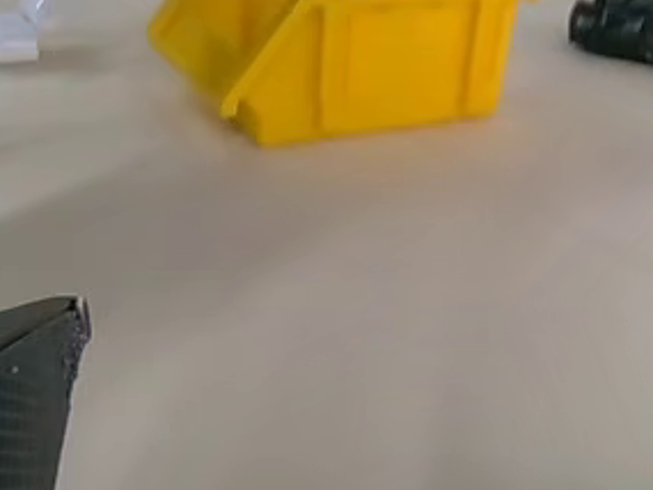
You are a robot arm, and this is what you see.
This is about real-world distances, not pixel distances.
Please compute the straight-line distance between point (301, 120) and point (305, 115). 3 millimetres
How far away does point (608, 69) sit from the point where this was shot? 600 millimetres
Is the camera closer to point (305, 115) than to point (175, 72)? Yes
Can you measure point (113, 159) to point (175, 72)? 124 millimetres
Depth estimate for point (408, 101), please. 471 millimetres
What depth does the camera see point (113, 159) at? 429 millimetres
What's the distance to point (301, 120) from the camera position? 447 millimetres
